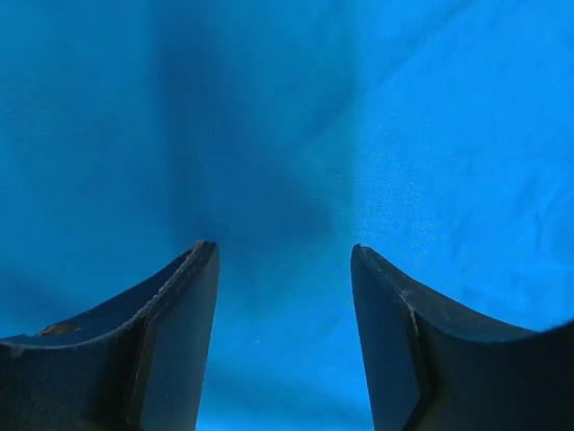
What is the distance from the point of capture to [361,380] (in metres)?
0.207

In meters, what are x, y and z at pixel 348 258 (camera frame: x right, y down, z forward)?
(0.026, 0.018, 0.173)

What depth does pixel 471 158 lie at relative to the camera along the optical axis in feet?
0.541

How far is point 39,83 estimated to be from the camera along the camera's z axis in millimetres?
119

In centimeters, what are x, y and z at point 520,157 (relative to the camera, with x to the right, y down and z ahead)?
(9.9, -2.5, 17.1)

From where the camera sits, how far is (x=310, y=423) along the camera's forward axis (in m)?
0.212

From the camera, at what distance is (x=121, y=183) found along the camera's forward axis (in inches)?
5.42

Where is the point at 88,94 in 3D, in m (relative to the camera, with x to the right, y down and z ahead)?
(-0.060, -0.037, 0.124)

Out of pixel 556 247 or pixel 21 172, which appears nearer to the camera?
pixel 21 172

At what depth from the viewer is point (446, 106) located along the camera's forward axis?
15.2 centimetres

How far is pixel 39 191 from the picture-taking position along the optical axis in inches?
5.21

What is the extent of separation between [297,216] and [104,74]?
8.1 cm

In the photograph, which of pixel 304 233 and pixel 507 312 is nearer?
pixel 304 233

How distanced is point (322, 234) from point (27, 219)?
4.10 inches

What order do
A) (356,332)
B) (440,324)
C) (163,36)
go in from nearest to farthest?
(440,324) → (163,36) → (356,332)

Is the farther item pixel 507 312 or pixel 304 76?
pixel 507 312

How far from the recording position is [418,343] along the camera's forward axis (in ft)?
0.248

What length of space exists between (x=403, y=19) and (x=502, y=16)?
0.039 meters

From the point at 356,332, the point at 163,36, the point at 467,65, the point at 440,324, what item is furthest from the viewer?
the point at 356,332

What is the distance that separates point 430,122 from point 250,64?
0.071 metres

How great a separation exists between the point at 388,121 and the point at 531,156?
71 mm

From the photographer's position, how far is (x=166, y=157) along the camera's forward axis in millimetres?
137
